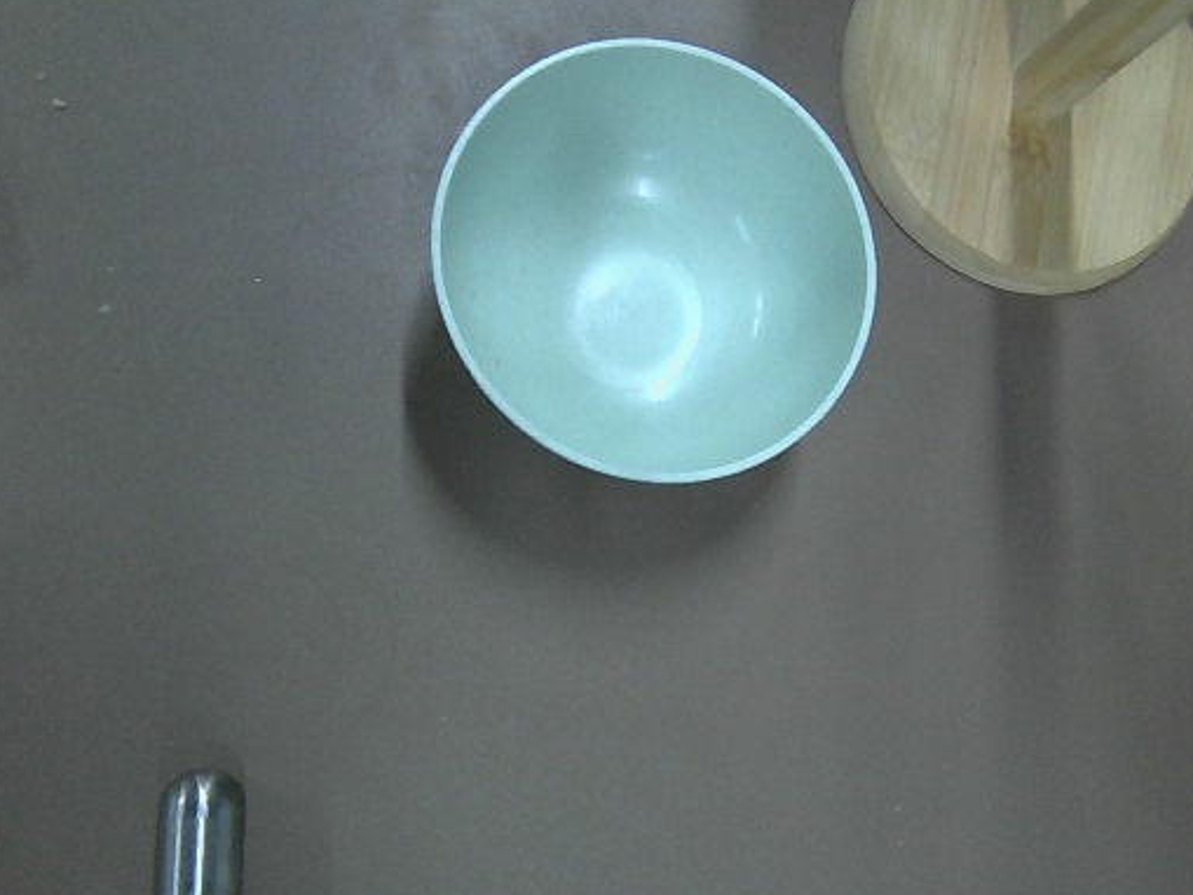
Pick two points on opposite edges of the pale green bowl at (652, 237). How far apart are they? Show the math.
True size ≈ 13.2 cm
Edges: (491, 98), (814, 422)
Apparent size = √((814 − 491)² + (422 − 98)²) = 457 px
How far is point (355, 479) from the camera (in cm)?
34.7
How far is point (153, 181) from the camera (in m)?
0.344
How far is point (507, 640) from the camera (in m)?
0.352
